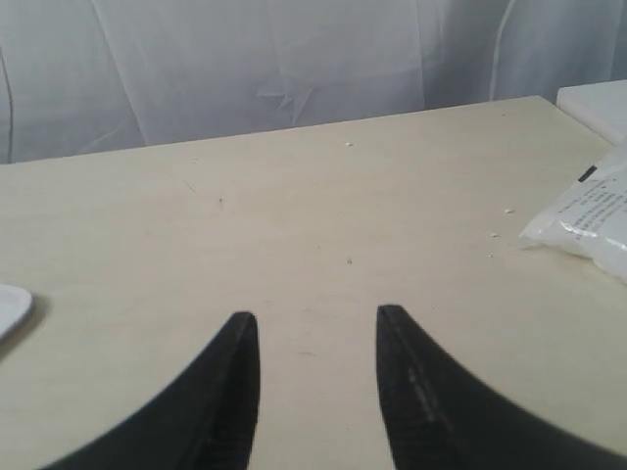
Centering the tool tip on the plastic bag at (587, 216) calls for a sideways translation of 212 mm to the right.
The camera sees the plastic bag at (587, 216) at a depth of 373 mm.
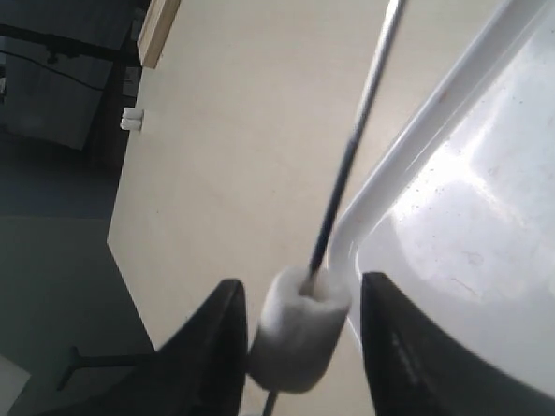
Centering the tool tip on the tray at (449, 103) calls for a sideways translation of 73 mm to the right.
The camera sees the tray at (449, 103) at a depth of 224 mm.
